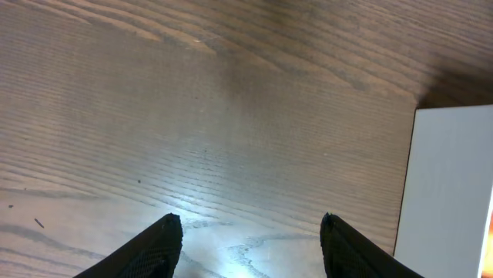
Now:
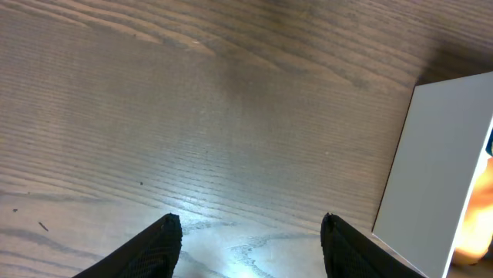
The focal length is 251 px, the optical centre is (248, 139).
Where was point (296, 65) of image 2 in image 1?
[296, 66]
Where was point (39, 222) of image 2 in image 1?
[35, 218]
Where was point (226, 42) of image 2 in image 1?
[227, 42]
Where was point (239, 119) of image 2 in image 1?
[239, 119]
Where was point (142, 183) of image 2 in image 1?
[139, 181]
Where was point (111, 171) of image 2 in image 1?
[108, 169]
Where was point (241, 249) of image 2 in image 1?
[238, 249]
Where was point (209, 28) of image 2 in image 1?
[211, 27]
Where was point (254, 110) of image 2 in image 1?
[254, 110]
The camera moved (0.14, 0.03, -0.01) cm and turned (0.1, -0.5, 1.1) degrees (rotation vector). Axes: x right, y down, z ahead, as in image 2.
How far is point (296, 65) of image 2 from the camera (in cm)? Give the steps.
Match in image 1: (296, 66)
Lens distortion: small
Without the rotation = (296, 66) rotated by (-0.1, 0.5, -1.1) degrees = (297, 65)
Parallax in x = 297 - 296 = 1 px, too small to triangulate
Estimated depth ≈ 28.2 cm
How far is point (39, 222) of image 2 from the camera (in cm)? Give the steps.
Match in image 1: (35, 218)
Lens distortion: small
Without the rotation = (35, 218) rotated by (-0.1, 0.5, -1.1) degrees = (40, 222)
Parallax in x = 40 - 39 = 1 px, too small to triangulate
Estimated depth ≈ 27.0 cm
